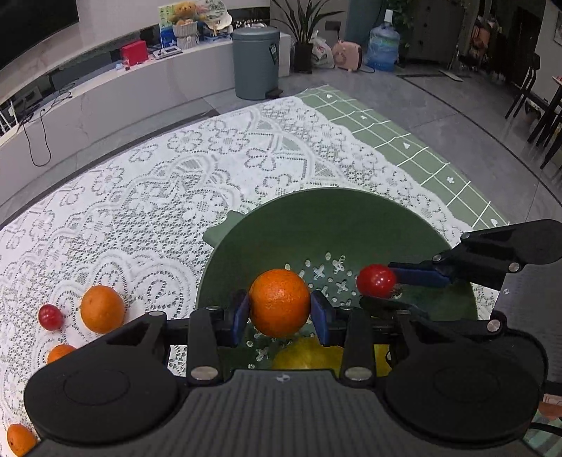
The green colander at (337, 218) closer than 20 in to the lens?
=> yes
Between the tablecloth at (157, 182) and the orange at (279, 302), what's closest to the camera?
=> the orange
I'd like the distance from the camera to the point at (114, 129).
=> 44.3 in
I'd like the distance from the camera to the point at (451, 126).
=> 52.1 in
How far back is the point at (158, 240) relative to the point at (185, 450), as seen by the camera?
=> 9.4 in
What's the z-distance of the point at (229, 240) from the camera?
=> 7.1 in
